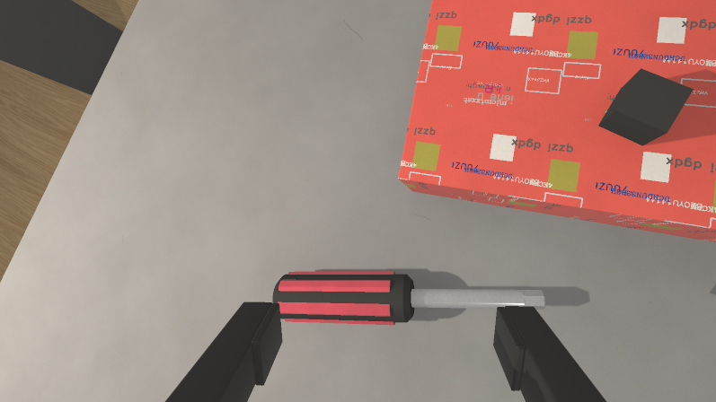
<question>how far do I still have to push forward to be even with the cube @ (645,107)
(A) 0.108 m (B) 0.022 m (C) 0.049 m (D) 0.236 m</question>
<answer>C</answer>
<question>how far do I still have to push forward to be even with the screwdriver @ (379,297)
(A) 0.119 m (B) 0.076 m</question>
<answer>B</answer>
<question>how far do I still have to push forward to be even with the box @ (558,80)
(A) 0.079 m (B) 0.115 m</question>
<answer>A</answer>
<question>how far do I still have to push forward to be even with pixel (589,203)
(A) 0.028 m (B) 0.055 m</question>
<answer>B</answer>
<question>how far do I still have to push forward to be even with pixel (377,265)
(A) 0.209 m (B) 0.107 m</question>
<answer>B</answer>
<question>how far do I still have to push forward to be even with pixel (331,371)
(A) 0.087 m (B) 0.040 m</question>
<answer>A</answer>
